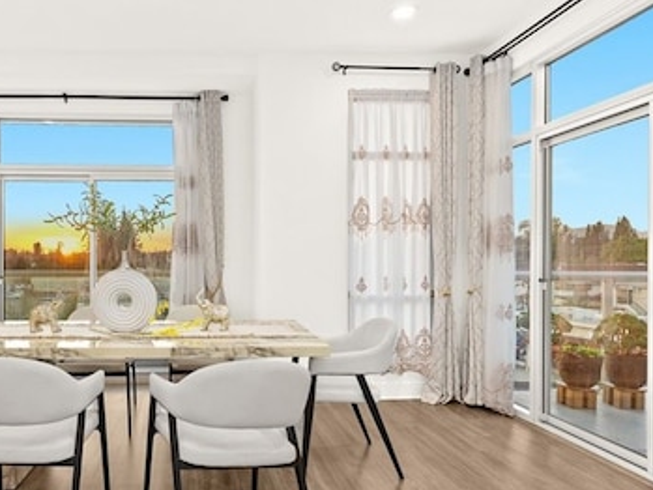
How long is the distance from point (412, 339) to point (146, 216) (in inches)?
103

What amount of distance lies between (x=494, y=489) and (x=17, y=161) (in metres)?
4.69

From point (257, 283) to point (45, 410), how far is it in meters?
2.84

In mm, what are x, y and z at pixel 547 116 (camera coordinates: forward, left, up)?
(4371, -1489, 892)

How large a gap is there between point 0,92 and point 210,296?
8.68 ft

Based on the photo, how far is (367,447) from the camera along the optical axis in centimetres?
362

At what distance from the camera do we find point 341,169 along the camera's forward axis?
4794 mm

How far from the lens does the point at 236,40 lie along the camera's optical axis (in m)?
4.40

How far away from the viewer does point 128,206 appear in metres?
5.40

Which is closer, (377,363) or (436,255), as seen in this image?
(377,363)

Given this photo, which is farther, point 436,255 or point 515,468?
point 436,255

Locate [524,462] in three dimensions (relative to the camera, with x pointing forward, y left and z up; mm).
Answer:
(3520, -1069, -1208)

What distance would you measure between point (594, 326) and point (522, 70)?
186cm

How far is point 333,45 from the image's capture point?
4.60 metres

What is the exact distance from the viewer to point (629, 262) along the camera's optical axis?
3.60m

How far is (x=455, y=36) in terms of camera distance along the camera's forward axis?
4576mm

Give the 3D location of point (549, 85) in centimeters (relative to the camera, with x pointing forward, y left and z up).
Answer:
(438, -151, 112)

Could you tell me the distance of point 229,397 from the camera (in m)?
2.04

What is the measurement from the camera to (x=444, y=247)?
4.79 meters

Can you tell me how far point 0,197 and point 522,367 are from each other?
15.4 feet

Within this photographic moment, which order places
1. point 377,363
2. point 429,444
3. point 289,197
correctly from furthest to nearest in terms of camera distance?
point 289,197 → point 429,444 → point 377,363

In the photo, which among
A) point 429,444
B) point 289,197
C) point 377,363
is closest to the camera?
point 377,363

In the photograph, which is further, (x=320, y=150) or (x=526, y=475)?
(x=320, y=150)
